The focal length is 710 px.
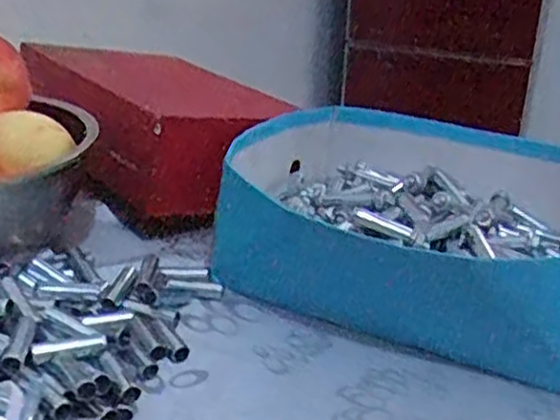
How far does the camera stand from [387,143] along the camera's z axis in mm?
623

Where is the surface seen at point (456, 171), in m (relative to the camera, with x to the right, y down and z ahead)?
(0.156, -0.034, 0.617)

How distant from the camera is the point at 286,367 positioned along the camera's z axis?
0.435 metres

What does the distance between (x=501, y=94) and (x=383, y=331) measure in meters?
0.464

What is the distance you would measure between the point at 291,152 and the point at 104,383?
0.293m

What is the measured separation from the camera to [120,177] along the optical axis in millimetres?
628

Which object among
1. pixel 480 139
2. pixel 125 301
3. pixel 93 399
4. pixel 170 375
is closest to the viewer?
pixel 93 399

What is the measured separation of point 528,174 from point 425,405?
10.43 inches

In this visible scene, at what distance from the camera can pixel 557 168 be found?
1.842 ft

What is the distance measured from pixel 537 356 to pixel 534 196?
0.225 metres

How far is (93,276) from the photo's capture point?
505 mm

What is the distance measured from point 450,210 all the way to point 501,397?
0.450 ft

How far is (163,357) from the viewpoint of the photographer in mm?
431

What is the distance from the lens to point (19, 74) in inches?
22.68

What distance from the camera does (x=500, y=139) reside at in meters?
0.589

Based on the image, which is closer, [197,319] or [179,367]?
[179,367]

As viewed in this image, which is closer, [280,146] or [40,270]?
[40,270]

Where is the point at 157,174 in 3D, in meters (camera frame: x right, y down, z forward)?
(-0.102, -0.030, 0.613)

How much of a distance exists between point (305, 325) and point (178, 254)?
0.132m

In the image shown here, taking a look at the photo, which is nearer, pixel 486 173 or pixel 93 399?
pixel 93 399

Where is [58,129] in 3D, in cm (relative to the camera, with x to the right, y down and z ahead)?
(-16.5, -6.0, 55.1)

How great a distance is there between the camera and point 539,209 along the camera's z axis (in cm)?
61.2

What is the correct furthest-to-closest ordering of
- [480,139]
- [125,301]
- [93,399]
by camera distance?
1. [480,139]
2. [125,301]
3. [93,399]
